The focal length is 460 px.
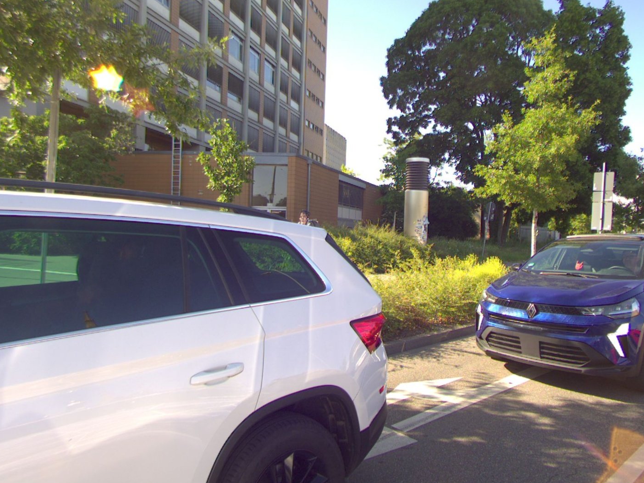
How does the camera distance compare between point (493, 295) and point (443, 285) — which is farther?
point (443, 285)

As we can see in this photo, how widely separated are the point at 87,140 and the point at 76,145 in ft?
1.62

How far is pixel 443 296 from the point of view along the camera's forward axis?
7692mm

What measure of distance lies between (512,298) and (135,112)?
14.6 feet

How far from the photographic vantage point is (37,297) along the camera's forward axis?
8.65ft

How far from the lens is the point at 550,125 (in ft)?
35.5

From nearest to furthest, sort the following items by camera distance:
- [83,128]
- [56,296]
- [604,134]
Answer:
[56,296]
[83,128]
[604,134]

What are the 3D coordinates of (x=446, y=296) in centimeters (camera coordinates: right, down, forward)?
(212, 90, 777)

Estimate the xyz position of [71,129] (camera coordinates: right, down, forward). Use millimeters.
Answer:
(-12134, -5209, 21966)

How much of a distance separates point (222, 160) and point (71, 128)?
9787 mm

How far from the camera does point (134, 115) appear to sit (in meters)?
4.79

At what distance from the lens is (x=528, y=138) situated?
449 inches

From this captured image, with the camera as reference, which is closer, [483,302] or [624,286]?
[624,286]

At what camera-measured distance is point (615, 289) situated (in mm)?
4615

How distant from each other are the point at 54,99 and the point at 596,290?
5625mm

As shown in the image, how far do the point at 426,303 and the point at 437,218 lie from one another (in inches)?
1476

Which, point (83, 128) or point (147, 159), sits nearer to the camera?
point (83, 128)

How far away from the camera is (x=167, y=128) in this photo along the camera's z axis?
4.66m

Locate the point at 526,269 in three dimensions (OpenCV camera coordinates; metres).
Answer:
(2.62, 0.34, 5.82)

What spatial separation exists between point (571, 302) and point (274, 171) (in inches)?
907

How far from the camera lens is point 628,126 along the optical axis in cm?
2839

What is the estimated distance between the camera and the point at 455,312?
754cm

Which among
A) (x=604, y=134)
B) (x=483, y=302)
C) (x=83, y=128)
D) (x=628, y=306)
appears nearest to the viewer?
(x=628, y=306)
